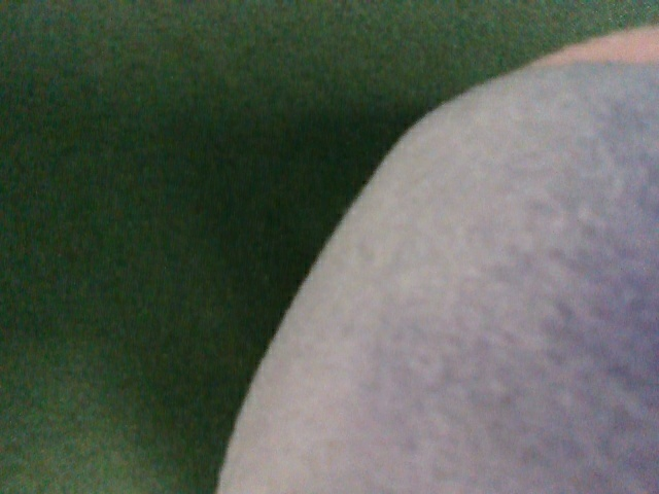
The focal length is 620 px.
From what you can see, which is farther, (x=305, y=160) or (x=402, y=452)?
(x=305, y=160)

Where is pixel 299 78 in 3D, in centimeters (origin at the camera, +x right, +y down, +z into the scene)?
(-0.6, -3.4, 12.8)

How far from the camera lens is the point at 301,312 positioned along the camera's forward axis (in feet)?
0.22

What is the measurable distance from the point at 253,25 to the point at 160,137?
0.097 feet

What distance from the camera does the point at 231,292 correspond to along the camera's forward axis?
128 mm

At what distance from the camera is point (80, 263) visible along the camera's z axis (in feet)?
0.42

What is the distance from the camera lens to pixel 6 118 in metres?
0.13

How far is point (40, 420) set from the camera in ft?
0.42

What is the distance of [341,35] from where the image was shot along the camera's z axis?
0.13 meters

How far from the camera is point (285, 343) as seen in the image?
0.07m

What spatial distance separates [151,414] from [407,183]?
0.09m

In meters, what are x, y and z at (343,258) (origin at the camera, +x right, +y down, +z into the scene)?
(0.001, 0.001, 0.065)

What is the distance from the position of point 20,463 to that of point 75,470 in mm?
11

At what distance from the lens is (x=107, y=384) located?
0.13 m

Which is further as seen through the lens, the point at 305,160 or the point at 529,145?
the point at 305,160

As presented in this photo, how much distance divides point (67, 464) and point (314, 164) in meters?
0.08

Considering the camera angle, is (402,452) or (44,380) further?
(44,380)

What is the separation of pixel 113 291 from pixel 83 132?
3.3cm

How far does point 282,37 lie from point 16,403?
0.09m

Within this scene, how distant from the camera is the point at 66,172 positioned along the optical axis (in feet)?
0.42

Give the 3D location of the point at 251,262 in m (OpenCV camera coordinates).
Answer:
(-0.016, 0.003, 0.128)
